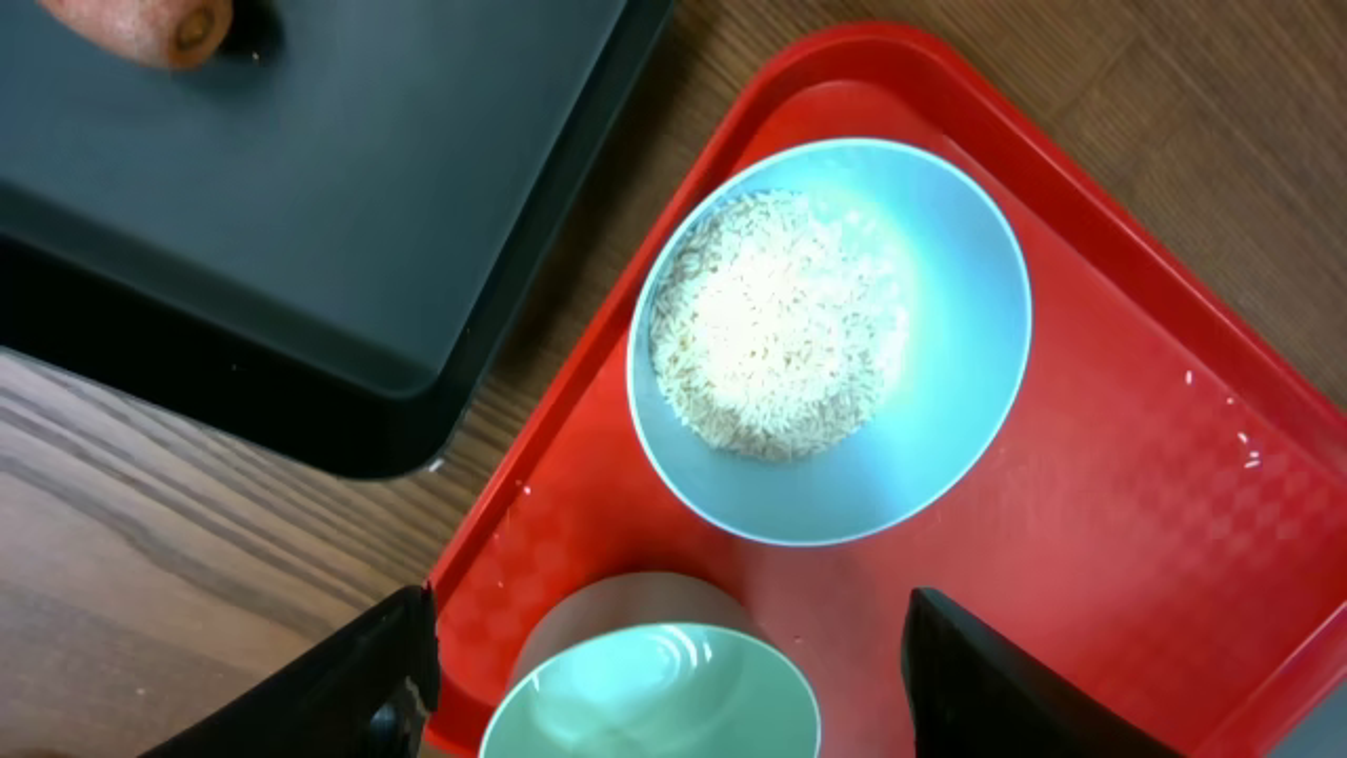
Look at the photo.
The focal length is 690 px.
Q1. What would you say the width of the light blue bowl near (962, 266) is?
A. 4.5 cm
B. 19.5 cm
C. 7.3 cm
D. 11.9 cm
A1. D

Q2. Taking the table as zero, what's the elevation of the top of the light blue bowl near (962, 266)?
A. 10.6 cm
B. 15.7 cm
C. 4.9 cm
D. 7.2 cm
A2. C

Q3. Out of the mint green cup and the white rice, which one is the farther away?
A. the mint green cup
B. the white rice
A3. A

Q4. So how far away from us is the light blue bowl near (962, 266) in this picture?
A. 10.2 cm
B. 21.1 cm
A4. B

